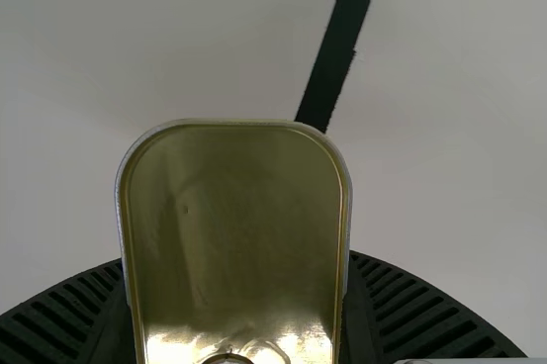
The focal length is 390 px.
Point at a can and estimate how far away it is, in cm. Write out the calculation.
Pixel: (234, 207)
Edge pixels: (127, 296), (342, 296)
Span in the image = 342 − 127 = 215 px
Real span ≈ 5.3 cm
Depth = focal length × real span / span in the image = 390 × 5.3 / 215 = 9.6 cm
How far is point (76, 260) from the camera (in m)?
0.208
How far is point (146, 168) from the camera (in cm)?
9.0
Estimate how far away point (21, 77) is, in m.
0.195
